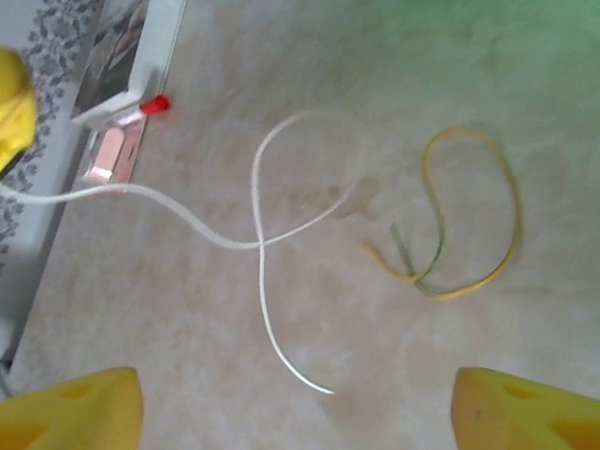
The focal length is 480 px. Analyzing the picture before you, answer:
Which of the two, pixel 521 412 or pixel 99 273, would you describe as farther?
pixel 99 273

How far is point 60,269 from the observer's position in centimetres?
60.1

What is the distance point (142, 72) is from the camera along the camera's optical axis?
1.671 feet

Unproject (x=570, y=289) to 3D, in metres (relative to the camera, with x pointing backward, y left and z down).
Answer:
(-0.190, -0.106, 0.025)

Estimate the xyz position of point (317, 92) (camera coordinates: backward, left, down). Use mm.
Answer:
(-335, -12, -93)

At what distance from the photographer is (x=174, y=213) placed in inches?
17.07

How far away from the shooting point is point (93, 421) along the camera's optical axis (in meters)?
0.07

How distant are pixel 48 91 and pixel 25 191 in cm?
15.0

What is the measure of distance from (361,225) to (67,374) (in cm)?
39.1

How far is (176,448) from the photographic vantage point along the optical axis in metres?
0.34

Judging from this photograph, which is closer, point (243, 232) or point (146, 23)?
point (243, 232)

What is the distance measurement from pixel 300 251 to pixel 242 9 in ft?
0.88

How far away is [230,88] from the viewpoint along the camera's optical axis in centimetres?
42.2

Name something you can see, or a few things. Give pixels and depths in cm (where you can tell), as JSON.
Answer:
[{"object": "white strand", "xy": [260, 243]}, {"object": "marbled tabletop", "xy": [588, 95], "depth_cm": 20.4}, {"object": "loose yellow-green cable", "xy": [472, 219]}]

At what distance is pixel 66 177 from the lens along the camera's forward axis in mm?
713

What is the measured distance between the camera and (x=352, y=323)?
26.1 cm

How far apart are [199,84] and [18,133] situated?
1.080 feet

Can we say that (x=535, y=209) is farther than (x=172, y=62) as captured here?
No
